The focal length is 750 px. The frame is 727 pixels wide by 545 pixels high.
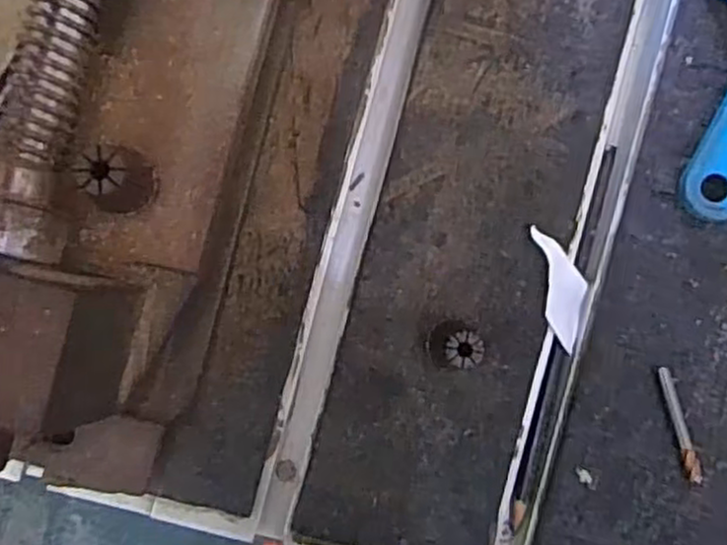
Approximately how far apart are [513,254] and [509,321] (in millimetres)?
28

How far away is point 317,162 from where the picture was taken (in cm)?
30.9

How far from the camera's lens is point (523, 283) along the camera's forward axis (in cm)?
31.2

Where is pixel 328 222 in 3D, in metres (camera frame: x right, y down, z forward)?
(-0.015, -0.021, 0.313)

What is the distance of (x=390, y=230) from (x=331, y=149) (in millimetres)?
41

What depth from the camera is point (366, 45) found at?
1.025ft

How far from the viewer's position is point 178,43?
0.242 metres

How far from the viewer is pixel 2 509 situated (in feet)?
3.380

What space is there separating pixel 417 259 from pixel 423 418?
0.065 metres

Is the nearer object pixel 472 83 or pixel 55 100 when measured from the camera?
pixel 55 100

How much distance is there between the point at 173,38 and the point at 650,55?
0.203 metres

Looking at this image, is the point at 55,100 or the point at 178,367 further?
the point at 178,367

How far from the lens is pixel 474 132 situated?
31.2 centimetres

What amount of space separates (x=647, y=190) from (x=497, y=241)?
2.61 inches

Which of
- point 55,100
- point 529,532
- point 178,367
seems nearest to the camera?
point 55,100

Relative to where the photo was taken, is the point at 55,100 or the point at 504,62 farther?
the point at 504,62

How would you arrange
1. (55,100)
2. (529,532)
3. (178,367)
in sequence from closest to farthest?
1. (55,100)
2. (178,367)
3. (529,532)

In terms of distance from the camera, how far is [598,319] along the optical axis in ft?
1.038

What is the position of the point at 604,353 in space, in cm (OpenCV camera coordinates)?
(10.0, 3.4, 31.5)

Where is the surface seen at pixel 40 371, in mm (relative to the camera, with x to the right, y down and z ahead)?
(-87, 27, 199)

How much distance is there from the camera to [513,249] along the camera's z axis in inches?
12.26

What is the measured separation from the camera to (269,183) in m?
0.308
